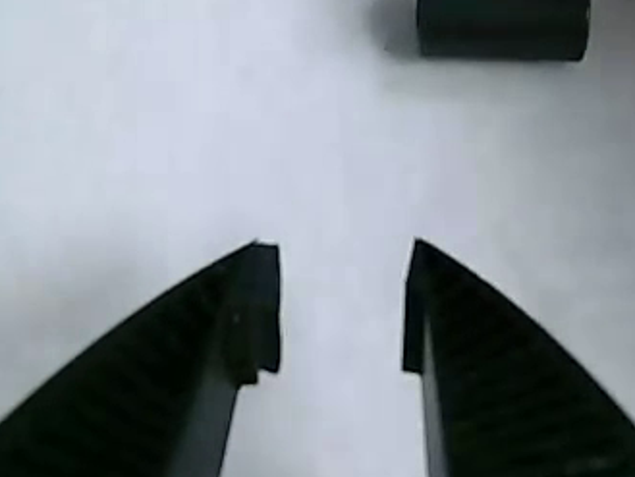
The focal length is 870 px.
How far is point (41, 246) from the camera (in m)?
0.18
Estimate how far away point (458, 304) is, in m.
0.12
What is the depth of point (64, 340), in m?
0.17
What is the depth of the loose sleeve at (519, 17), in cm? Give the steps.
Real size ≈ 3.5 cm
Endpoints: (415, 17), (589, 17)
Size in the image = 589 - 415 = 174 px
Distance = focal length × real size / size in the image = 870 × 3.5 / 174 = 17.5 cm
